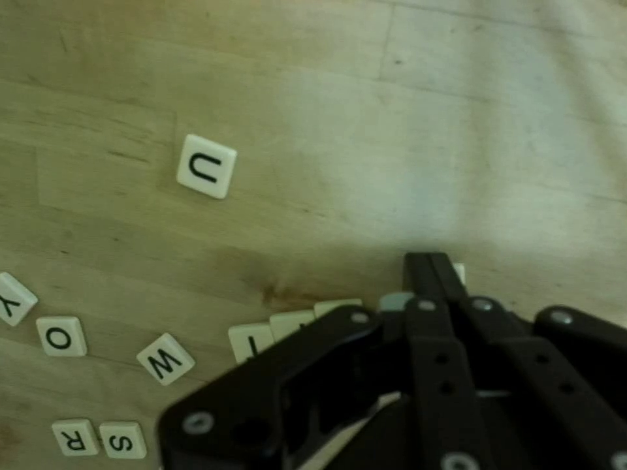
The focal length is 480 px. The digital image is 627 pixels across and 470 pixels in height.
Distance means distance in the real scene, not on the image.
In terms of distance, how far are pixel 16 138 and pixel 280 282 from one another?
11.5cm

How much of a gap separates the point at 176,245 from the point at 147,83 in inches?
2.40

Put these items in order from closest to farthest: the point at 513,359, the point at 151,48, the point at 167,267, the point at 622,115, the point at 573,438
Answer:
the point at 573,438, the point at 513,359, the point at 622,115, the point at 151,48, the point at 167,267

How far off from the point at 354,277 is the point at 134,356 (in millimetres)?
107

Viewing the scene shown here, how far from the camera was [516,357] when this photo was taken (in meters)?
0.095

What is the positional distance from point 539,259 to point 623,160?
4.1 cm

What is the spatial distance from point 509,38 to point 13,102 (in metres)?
0.176

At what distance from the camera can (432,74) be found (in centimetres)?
15.2

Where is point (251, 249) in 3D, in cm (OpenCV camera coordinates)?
(-2.4, 0.6, 18.6)

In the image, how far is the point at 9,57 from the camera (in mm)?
179

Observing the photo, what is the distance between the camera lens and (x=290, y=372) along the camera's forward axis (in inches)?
3.90

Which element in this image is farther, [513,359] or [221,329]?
[221,329]

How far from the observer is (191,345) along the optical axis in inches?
8.13

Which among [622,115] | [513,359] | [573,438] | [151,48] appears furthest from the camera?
[151,48]

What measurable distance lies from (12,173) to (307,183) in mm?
119

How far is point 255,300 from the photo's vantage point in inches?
7.59

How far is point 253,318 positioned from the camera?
0.196 metres

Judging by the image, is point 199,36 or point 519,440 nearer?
point 519,440

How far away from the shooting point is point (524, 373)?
9.1 centimetres

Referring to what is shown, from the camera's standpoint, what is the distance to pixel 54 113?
183mm

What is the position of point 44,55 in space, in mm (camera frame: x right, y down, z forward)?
(-96, -64, 176)

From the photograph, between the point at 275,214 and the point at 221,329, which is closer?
the point at 275,214

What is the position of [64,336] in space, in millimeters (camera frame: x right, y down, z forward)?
(-107, 44, 213)
